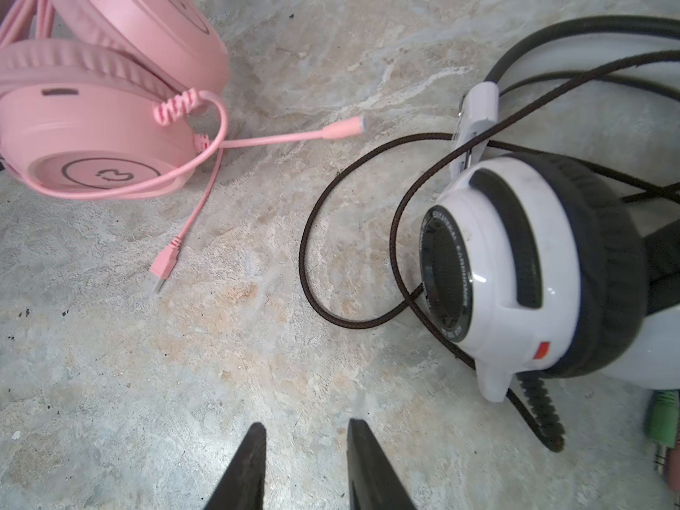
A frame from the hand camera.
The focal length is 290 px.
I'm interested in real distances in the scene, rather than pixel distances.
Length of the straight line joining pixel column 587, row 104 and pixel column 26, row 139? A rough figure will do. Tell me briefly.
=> About 36 centimeters apart.
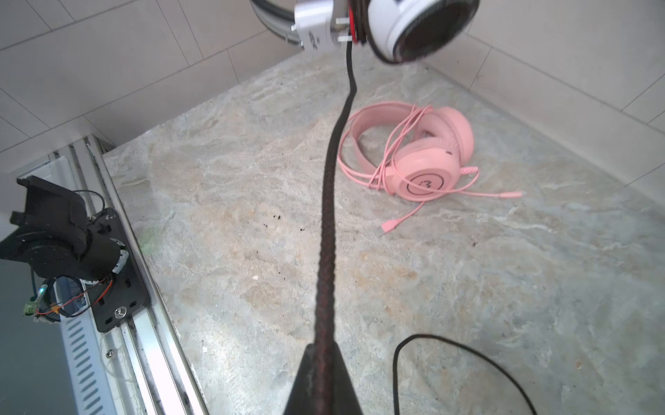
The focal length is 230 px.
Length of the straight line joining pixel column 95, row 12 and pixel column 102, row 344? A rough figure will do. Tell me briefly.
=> About 51 centimeters apart.
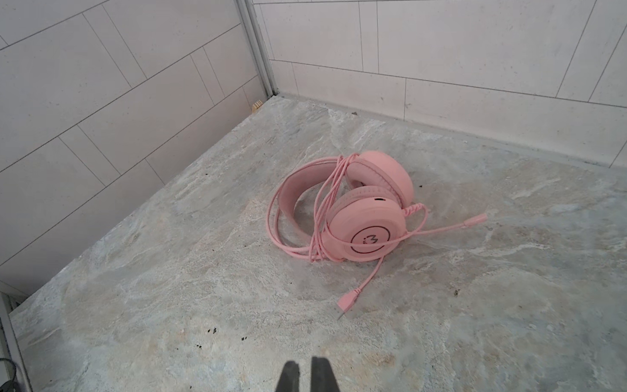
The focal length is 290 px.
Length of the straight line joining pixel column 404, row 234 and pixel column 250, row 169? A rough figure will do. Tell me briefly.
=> About 35 centimeters apart.
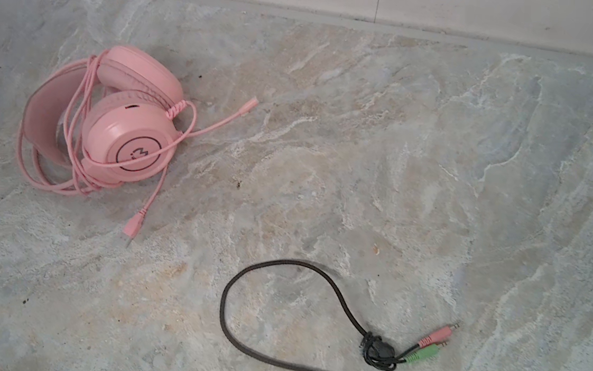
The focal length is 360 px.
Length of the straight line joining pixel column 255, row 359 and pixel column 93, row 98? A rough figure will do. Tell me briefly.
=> About 41 centimeters apart.
